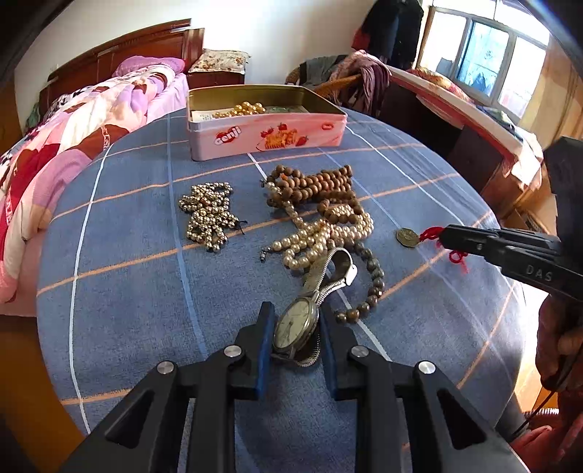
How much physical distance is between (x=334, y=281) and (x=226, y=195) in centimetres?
11.9

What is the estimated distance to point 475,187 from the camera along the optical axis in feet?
2.833

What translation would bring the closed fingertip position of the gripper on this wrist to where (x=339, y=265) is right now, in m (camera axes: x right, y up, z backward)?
(0.029, 0.026, -0.010)

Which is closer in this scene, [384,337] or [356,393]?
[356,393]

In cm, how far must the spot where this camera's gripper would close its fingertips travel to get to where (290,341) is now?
3.1

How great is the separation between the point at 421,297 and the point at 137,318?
19.2 centimetres

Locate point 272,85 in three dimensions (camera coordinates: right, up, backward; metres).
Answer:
(-0.036, 0.274, -0.297)

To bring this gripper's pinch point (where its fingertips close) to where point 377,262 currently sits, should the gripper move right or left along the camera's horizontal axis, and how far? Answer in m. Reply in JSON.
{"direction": "right", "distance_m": 0.061}

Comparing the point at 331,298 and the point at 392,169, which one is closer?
the point at 331,298

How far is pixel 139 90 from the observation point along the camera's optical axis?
1.933ft

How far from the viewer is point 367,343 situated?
12.1 cm

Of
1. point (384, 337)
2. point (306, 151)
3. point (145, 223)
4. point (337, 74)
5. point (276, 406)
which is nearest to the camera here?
point (276, 406)

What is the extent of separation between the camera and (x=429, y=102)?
94.8cm

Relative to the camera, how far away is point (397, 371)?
6.7 cm

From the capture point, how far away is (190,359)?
99 millimetres

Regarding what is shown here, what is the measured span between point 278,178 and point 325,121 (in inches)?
5.11

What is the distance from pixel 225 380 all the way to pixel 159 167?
228mm

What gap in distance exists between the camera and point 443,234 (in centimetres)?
15.7

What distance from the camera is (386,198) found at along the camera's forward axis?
218 millimetres

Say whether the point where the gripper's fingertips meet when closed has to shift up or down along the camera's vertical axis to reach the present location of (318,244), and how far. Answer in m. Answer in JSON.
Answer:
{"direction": "up", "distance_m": 0.039}

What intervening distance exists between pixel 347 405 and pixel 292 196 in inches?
5.78

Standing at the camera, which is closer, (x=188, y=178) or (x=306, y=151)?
(x=188, y=178)

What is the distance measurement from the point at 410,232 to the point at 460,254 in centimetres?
5.4

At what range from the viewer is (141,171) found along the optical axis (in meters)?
0.190

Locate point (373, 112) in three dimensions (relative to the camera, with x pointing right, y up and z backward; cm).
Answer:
(45.2, 79.0, -104.6)

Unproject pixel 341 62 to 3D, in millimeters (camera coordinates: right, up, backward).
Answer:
(266, 1048, -898)

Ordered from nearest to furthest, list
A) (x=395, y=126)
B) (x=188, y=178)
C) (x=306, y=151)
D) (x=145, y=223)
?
(x=145, y=223)
(x=188, y=178)
(x=306, y=151)
(x=395, y=126)
